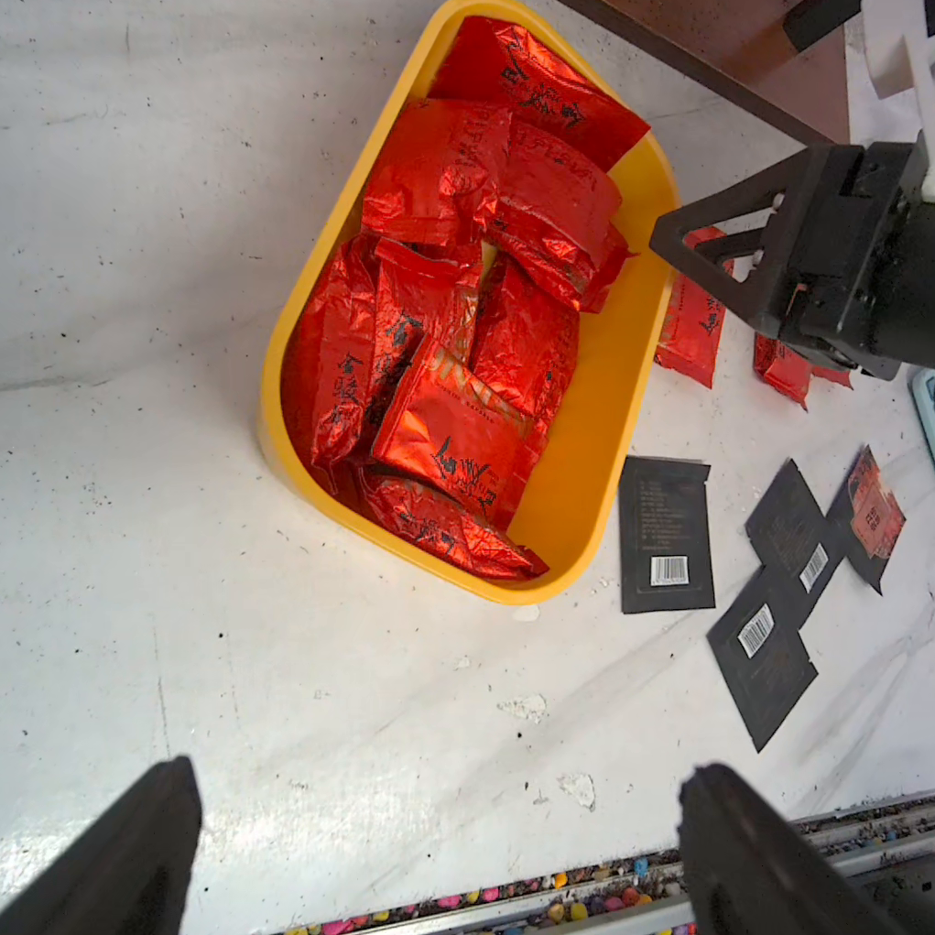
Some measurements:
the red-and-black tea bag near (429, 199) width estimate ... 5.5 cm
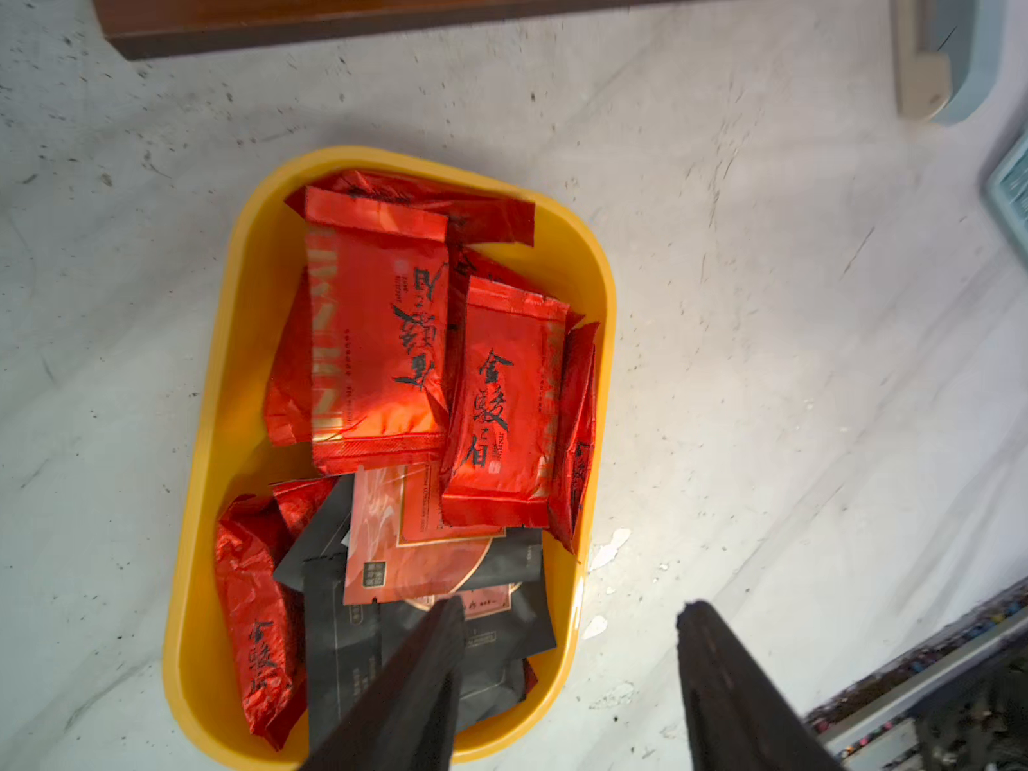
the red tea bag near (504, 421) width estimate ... 5.0 cm
